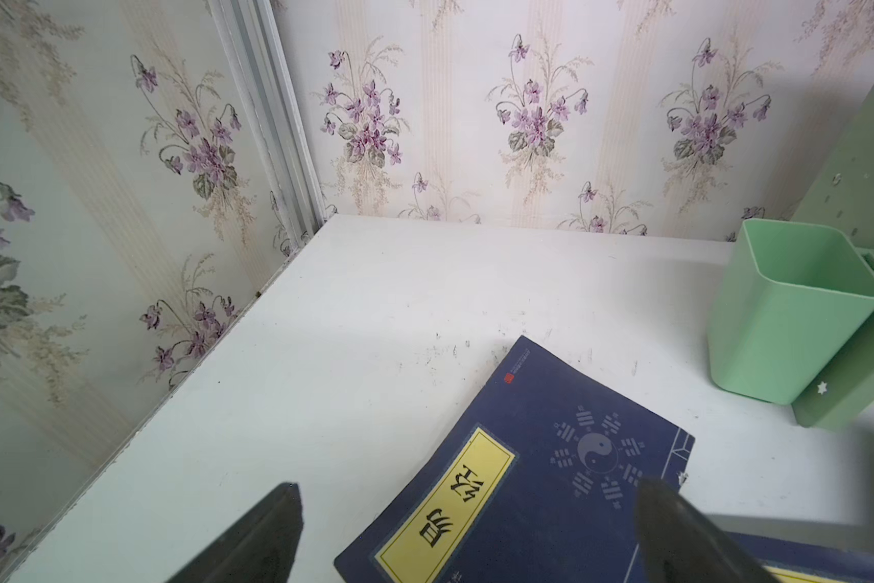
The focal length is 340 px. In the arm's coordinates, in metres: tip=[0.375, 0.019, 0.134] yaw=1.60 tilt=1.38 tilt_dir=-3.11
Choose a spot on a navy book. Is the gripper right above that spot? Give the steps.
Navy book: pixel (506, 531)
Spot straight below the gripper: below the image
Offset right in the image ≈ 0.018 m
Offset up in the image ≈ 0.035 m
Image right, in the arm's axes = (cos(yaw), sin(yaw)) = (cos(1.60), sin(1.60)) = (-0.029, 1.000)
Image up, in the arm's axes = (-sin(yaw), cos(yaw)) = (-1.000, -0.029)
Move = offset right × image right + offset up × image up = 0.018 × (-0.029, 1.000) + 0.035 × (-1.000, -0.029) = (-0.036, 0.017) m
New position = tip + move = (0.375, 0.019) + (-0.036, 0.017) = (0.339, 0.036) m
Length of the move = √((-0.036)² + 0.017²) = 0.040 m
Lined up (within 0.02 m)? 0.040 ≥ 0.02, so no
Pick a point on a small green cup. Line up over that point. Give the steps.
Small green cup: pixel (765, 303)
Spot straight below the gripper: below the image
Offset right in the image ≈ 0.191 m
Offset up in the image ≈ 0.129 m
Image right, in the arm's axes = (cos(yaw), sin(yaw)) = (cos(1.60), sin(1.60)) = (-0.029, 1.000)
Image up, in the arm's axes = (-sin(yaw), cos(yaw)) = (-1.000, -0.029)
Move = offset right × image right + offset up × image up = 0.191 × (-0.029, 1.000) + 0.129 × (-1.000, -0.029) = (-0.135, 0.187) m
New position = tip + move = (0.375, 0.019) + (-0.135, 0.187) = (0.240, 0.206) m
Length of the move = √((-0.135)² + 0.187²) = 0.231 m
Lined up to begin with (within 0.02 m)? 0.231 ≥ 0.02, so no
